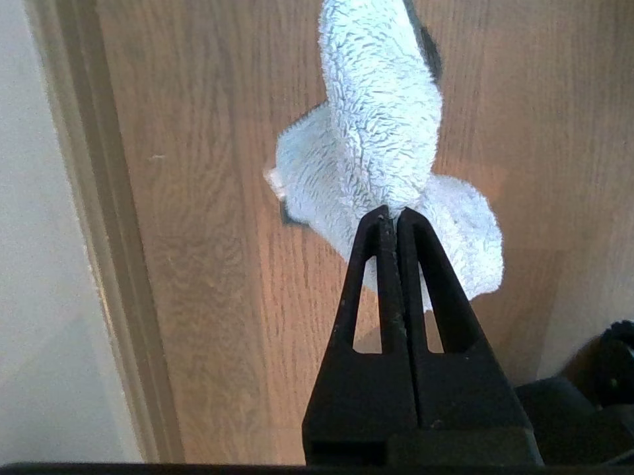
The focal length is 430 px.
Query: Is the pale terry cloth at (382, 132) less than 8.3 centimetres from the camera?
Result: No.
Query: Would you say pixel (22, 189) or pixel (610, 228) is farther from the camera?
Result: Pixel (610, 228).
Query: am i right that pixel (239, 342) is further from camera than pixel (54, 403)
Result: Yes.
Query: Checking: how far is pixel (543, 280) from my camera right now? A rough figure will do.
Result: 49 centimetres.
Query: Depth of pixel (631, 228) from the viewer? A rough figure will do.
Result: 46 centimetres.
